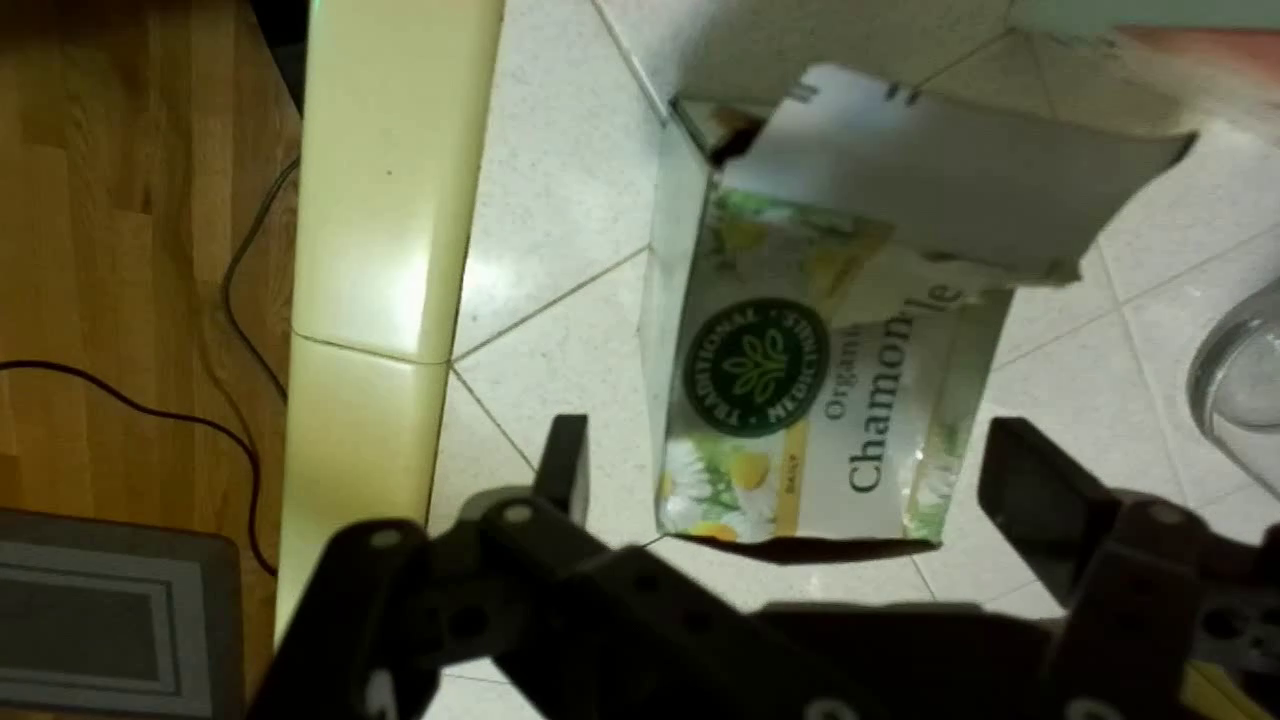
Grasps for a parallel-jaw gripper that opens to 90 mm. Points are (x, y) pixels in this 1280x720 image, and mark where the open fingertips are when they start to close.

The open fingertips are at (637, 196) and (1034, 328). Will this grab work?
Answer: Yes

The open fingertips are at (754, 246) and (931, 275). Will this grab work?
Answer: No

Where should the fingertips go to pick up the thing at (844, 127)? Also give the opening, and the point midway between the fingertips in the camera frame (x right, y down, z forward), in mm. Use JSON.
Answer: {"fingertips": [[617, 292], [1005, 345]], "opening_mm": 90, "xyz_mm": [38, -10, 163]}

